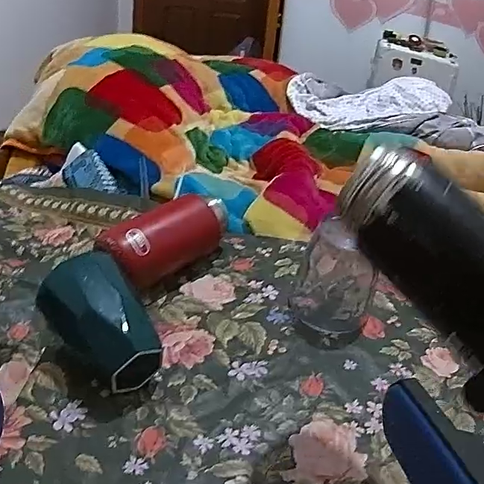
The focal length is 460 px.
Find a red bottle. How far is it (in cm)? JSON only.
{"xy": [162, 239], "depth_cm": 37.7}
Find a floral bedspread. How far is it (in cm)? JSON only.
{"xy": [192, 459], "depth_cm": 27.0}
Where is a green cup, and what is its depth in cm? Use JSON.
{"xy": [102, 318], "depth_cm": 28.9}
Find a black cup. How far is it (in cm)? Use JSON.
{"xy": [467, 265], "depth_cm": 16.2}
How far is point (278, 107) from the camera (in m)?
1.05
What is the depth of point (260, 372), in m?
0.33
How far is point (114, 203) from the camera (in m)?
0.64
